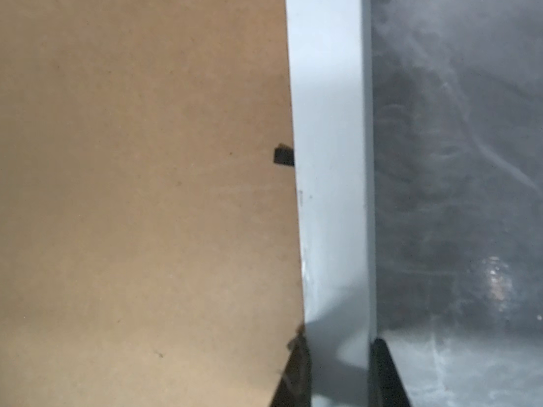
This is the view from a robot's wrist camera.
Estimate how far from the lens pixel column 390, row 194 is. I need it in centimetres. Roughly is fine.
10cm.
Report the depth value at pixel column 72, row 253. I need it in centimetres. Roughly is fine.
13cm.
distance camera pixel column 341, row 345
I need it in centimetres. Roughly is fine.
9cm.
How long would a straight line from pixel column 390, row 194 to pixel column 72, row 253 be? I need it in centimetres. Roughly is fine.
11cm.
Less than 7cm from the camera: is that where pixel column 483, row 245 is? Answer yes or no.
No.
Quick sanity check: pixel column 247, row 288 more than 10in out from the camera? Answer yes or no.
No.
